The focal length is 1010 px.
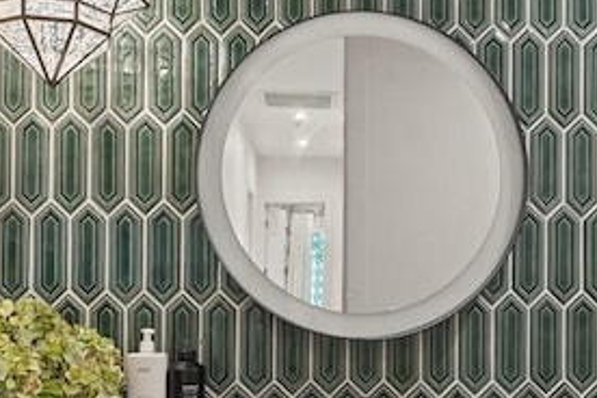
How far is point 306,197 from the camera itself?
2.14 m

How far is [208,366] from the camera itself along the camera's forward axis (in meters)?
2.15

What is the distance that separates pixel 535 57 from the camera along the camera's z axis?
7.18 feet

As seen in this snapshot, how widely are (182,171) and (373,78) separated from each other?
0.45 meters

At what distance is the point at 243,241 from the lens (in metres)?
2.13

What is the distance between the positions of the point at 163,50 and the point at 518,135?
0.78 m

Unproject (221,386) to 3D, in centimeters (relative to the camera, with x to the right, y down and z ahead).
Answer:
(-16, 40, 214)

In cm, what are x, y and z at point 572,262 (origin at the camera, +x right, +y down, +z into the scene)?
(59, 14, 215)

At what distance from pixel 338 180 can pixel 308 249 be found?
0.53 feet

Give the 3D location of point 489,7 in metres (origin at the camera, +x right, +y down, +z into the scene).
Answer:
(0.41, -0.41, 2.20)

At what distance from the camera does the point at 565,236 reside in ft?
7.06

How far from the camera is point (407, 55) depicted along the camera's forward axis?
85.8 inches

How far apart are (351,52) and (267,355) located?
67 centimetres

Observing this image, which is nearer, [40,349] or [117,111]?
[40,349]

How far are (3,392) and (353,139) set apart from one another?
89 centimetres

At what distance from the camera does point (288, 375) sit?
2142mm

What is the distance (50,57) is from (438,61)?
81cm

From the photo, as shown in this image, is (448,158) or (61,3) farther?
(448,158)

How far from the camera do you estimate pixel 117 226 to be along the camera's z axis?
217 centimetres

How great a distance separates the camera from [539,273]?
2.15m

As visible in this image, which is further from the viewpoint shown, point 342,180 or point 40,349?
point 342,180
